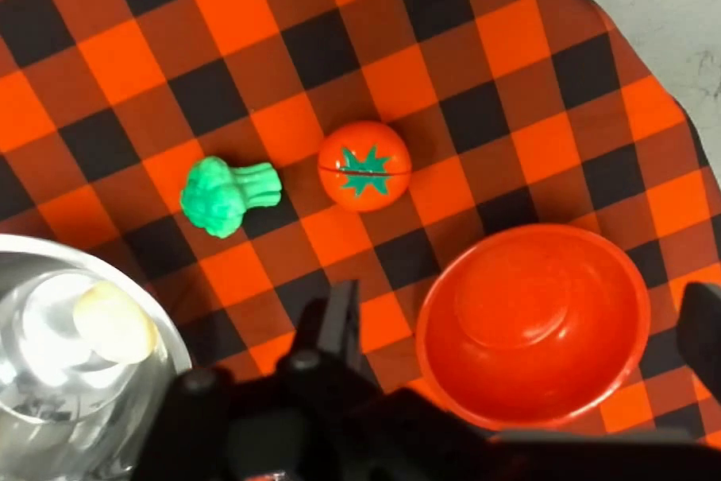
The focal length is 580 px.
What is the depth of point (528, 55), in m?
0.384
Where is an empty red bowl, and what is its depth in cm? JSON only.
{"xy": [538, 329], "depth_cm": 45.5}
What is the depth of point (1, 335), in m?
0.405
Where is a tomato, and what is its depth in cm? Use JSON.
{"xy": [364, 167], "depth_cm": 36.2}
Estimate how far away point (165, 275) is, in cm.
42.6
